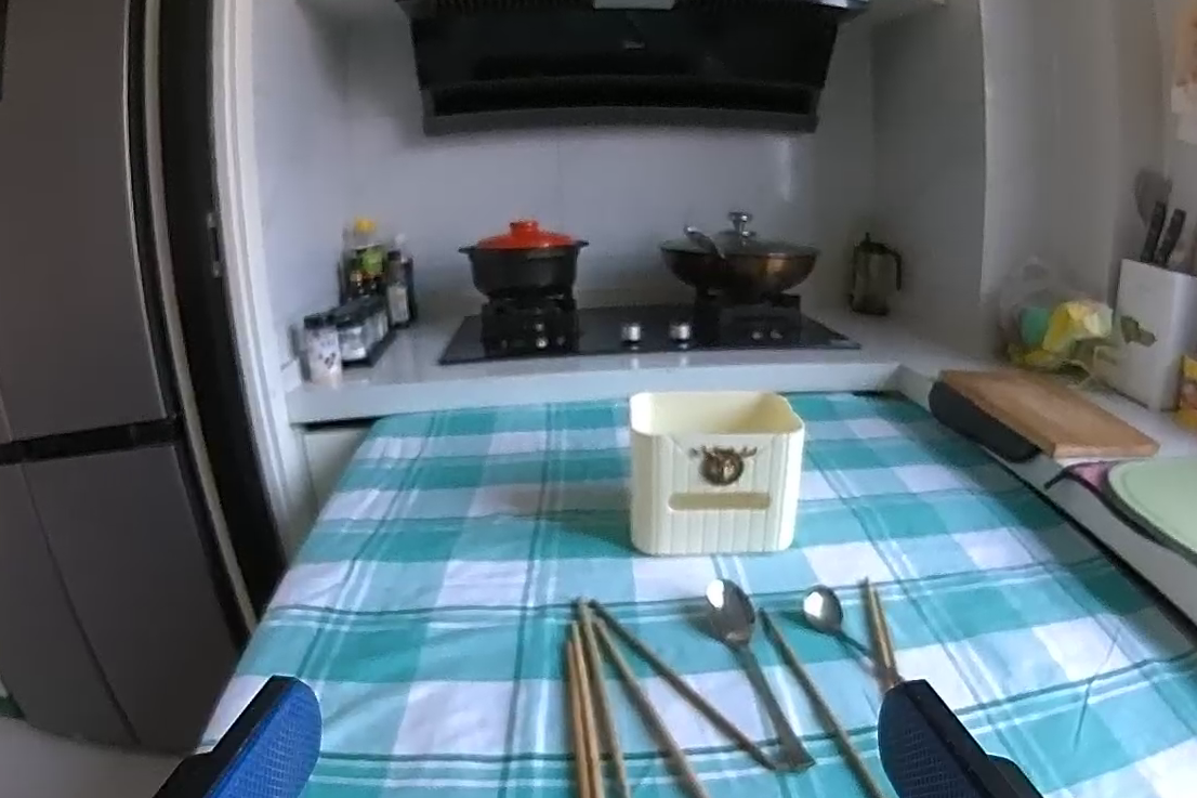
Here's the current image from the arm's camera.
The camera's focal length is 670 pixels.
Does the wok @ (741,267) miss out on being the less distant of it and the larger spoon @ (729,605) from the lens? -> yes
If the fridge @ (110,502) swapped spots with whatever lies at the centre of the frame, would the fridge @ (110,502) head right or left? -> right
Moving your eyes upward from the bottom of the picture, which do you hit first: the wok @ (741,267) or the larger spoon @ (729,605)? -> the larger spoon
